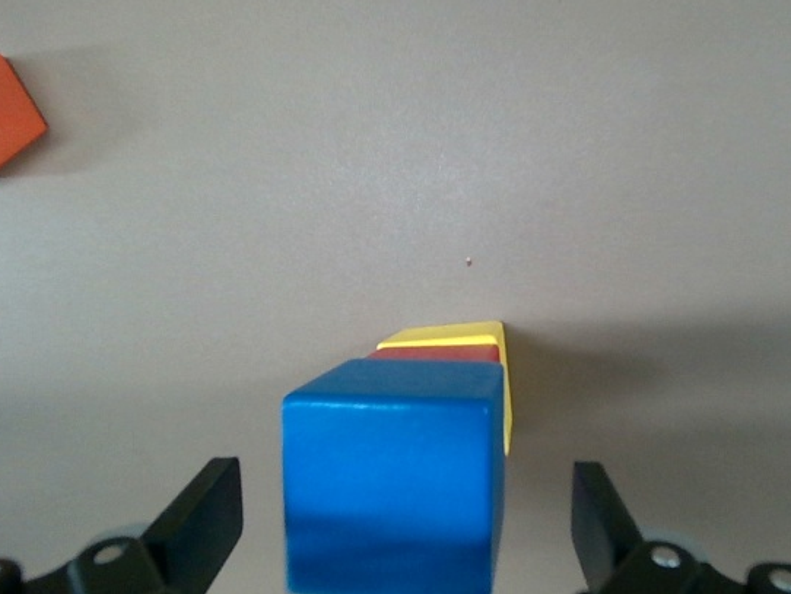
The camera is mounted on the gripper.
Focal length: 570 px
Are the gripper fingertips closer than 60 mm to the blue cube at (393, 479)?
Yes

